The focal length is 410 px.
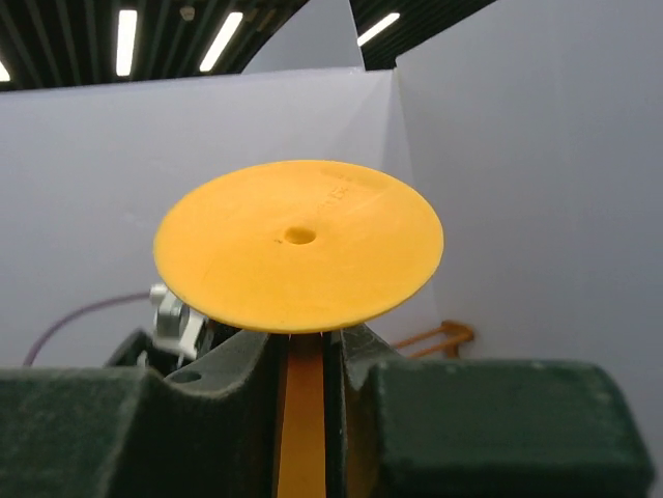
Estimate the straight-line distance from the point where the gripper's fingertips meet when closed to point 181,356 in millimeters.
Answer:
334

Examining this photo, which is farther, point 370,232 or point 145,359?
point 145,359

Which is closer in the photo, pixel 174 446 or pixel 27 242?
pixel 174 446

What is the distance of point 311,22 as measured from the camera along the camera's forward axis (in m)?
1.133

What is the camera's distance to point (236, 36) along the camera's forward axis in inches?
122.24

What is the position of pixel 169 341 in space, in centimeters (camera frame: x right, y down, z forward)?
(-17.2, 9.4, 42.8)

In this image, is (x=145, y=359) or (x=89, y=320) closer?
(x=145, y=359)

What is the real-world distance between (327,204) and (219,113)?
2.555ft

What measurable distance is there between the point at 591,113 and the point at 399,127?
0.440 meters

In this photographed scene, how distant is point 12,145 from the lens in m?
0.668

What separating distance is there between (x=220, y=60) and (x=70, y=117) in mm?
3026

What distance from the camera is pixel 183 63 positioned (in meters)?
3.271

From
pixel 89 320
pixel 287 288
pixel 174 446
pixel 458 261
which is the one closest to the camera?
pixel 174 446

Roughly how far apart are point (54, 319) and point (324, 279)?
0.790 m

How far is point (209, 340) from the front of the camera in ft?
1.490

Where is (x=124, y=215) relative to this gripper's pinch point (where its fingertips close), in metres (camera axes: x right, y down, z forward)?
(-0.375, -0.086, 0.598)

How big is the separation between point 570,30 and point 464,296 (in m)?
0.579

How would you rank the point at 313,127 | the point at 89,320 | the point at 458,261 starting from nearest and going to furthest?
the point at 89,320
the point at 313,127
the point at 458,261

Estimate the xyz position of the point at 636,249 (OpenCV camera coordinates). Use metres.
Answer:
(0.486, -0.005, 0.644)

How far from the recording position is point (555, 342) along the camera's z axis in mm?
807

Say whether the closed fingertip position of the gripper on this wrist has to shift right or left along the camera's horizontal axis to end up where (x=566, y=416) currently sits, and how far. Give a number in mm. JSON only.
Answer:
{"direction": "right", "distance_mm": 27}

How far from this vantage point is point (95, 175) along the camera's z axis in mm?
725

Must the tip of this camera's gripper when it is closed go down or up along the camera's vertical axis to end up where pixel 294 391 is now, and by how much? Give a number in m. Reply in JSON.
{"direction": "down", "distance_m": 0.019}

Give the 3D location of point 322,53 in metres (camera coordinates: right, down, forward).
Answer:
(-0.027, -0.551, 1.122)

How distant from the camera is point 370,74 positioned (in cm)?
95.8

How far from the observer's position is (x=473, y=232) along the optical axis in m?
0.920

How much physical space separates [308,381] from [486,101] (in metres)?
0.847
